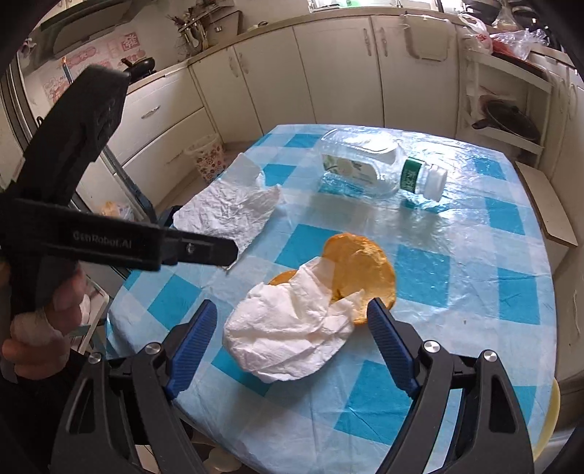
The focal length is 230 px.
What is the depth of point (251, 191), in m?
0.302
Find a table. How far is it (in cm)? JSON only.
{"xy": [456, 299], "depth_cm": 14.8}
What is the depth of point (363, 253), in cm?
17.0
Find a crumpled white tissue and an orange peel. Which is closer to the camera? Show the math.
Crumpled white tissue: pixel (288, 335), depth ~ 13.3 cm
Orange peel: pixel (360, 268), depth ~ 16.9 cm
Compare the depths: 13.3 < 16.9
Closer: crumpled white tissue
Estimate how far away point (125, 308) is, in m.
0.217
